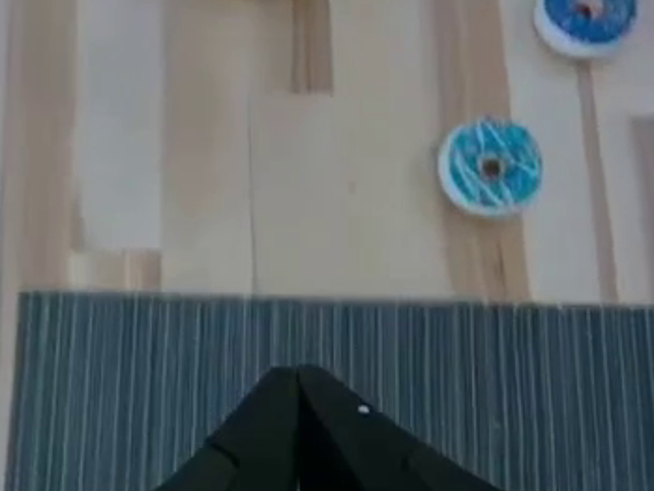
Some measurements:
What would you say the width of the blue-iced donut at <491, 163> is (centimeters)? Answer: 4.7 centimeters
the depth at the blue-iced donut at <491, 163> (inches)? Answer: 11.2 inches
